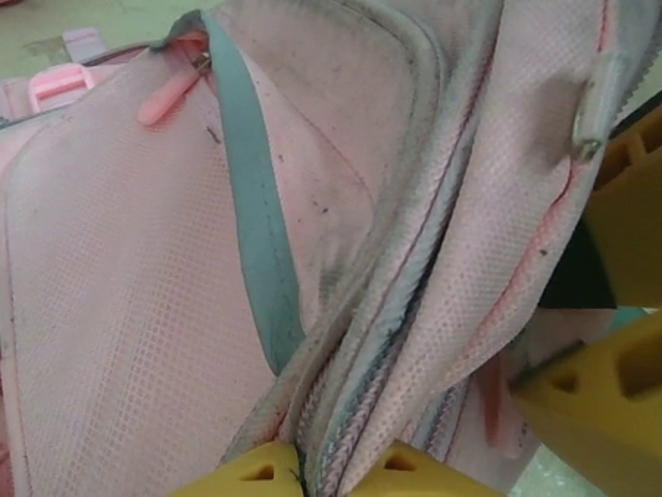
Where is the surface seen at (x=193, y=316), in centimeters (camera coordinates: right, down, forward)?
(-4.5, 2.2, 18.5)

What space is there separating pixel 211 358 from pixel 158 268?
1.82 inches

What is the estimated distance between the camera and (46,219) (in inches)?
9.37

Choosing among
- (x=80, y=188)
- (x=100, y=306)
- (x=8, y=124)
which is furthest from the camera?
(x=8, y=124)

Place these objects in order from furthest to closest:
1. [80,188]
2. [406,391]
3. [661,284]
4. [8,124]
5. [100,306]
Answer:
[8,124] > [80,188] > [100,306] > [661,284] > [406,391]

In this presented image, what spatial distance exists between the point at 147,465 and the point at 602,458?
4.97 inches

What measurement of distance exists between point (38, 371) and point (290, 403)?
0.150 meters

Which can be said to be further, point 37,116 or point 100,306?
point 37,116

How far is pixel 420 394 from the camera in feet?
0.245

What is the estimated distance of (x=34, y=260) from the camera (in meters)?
0.229

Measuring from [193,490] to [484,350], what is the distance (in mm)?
44

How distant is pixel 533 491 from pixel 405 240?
229 mm

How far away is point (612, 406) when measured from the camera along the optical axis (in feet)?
0.271

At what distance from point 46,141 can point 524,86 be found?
0.790ft

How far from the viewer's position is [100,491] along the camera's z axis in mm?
166

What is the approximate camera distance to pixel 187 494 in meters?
0.072

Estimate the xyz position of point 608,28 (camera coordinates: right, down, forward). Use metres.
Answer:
(0.041, -0.032, 0.085)

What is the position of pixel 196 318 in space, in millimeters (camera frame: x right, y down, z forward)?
(-43, 23, 184)

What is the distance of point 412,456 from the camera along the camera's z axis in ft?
0.267

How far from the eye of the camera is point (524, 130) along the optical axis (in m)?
0.081

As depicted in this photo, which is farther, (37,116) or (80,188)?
(37,116)

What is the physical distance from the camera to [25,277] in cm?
22.5

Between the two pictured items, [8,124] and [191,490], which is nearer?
[191,490]
